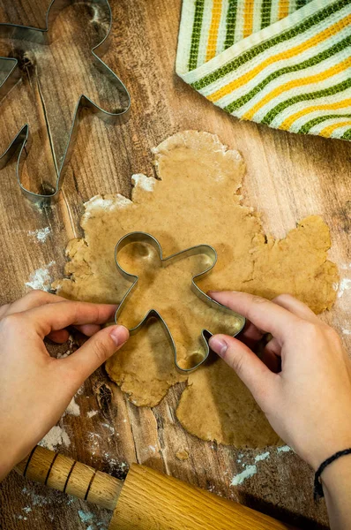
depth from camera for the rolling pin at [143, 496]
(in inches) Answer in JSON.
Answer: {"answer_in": 23.3}
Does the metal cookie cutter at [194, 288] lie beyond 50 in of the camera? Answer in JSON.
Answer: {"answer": false}
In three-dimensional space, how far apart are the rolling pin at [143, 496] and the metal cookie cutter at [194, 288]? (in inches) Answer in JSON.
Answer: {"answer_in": 6.9}
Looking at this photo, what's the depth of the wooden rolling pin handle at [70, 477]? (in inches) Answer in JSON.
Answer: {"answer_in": 23.7}
